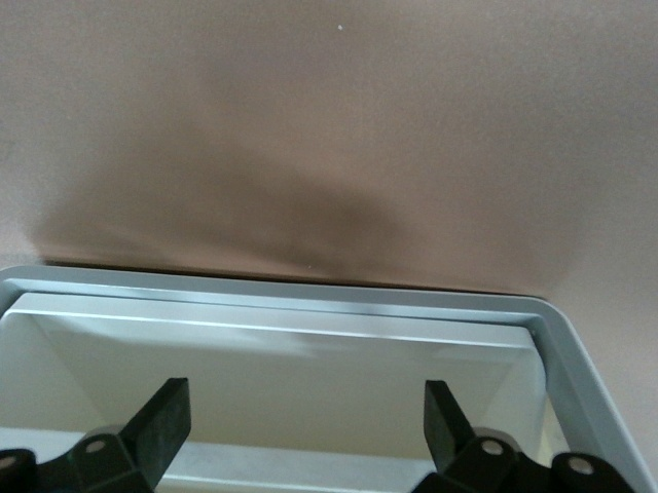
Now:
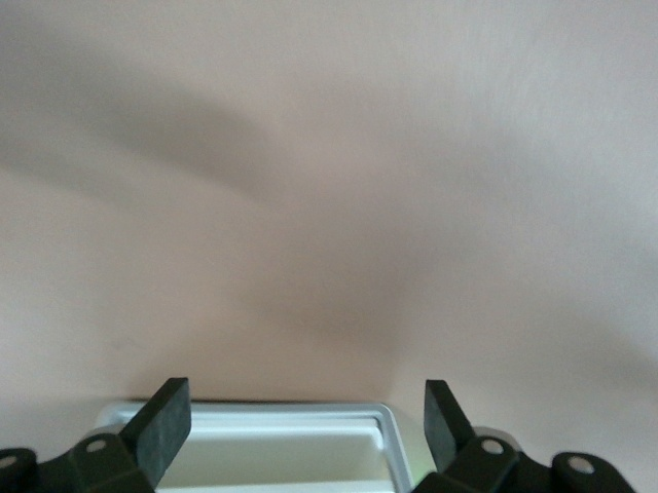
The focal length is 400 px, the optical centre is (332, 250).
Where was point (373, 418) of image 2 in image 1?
[525, 326]
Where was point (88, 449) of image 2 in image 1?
on the gripper
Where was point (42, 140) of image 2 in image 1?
out of view
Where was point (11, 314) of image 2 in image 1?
out of view
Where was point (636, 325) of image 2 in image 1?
out of view
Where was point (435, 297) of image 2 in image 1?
out of view
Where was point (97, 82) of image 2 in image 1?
out of view
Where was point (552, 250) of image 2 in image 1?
out of view
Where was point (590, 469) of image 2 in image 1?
on the gripper
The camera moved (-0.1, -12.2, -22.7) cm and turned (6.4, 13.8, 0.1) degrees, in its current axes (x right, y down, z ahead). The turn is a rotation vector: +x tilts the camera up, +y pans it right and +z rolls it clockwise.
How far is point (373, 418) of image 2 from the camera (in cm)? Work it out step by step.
Same point in image 1: (525, 326)
Lens distortion: small
Without the rotation = (525, 326) rotated by (-6.4, -13.8, -0.1) degrees = (420, 365)
Shift in y = 365 - 418 = -53 px
Pixels from centre = 365 - 250 = 115 px
Depth = (focal length × move down - pixels from centre × move ahead) / shift = (400 × (-12.2) - 115 × (-22.7)) / (-53) = (-4880 - (-2610.5)) / (-53) = -2269.5 / (-53) = 42.8 cm
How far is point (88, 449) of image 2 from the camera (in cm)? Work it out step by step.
Same point in image 1: it moves with the camera, so can't triangulate
Depth by eye ≈ 10.2 cm
